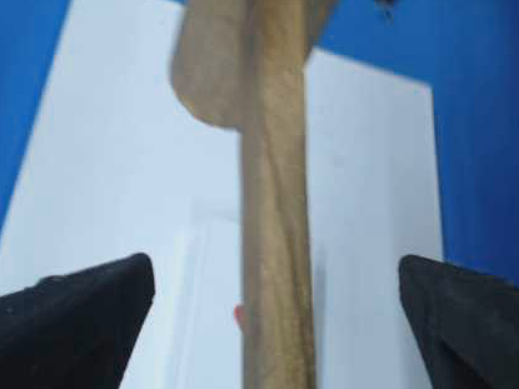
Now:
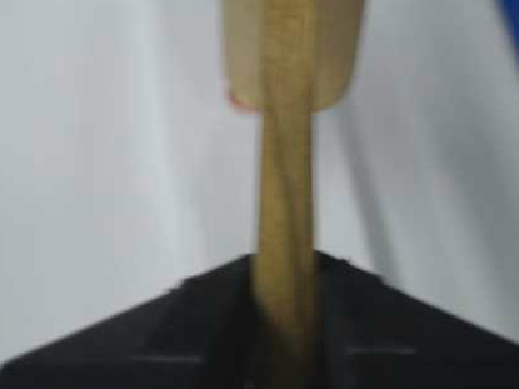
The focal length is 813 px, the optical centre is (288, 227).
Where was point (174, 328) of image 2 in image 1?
on the gripper
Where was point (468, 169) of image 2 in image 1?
out of view
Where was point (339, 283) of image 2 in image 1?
on the gripper
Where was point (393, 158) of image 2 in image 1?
out of view
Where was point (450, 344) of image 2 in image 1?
on the gripper
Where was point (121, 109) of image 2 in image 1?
out of view
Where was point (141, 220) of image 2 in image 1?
out of view
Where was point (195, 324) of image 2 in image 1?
on the gripper
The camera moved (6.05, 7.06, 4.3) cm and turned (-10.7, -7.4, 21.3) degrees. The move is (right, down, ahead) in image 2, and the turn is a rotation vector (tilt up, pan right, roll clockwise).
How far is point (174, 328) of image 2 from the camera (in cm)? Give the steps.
Match in image 1: it moves with the camera, so can't triangulate
Depth by eye ≈ 9.2 cm
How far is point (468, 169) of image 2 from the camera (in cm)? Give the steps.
Match in image 1: out of view, so can't triangulate
Depth by eye ≈ 30.7 cm
